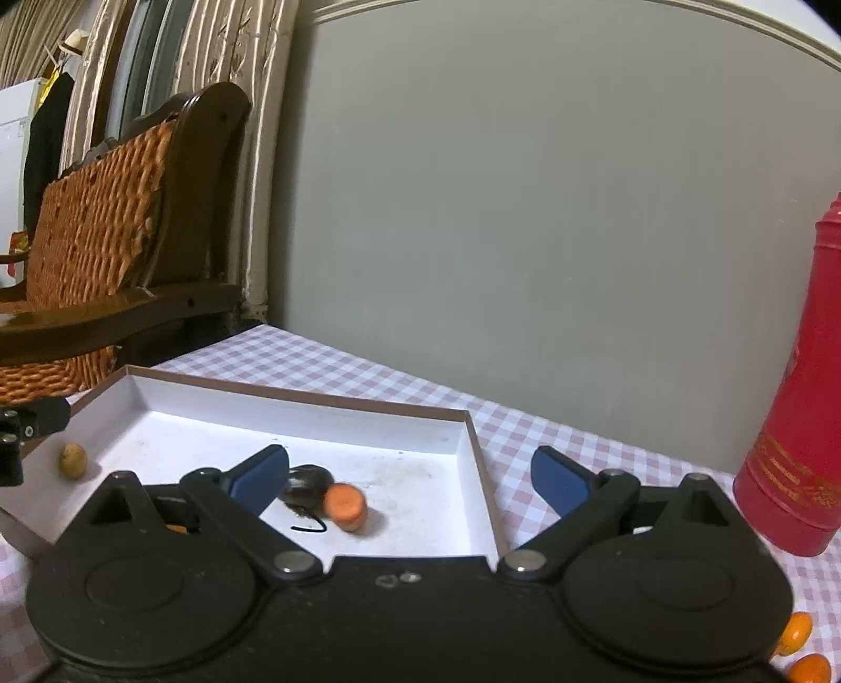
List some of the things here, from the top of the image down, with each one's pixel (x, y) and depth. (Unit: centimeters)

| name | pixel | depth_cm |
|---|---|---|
| beige curtain | [246, 43] | 46.7 |
| brown wicker chair | [130, 240] | 47.8 |
| white cardboard box | [421, 472] | 31.0 |
| dark eggplant | [306, 487] | 23.7 |

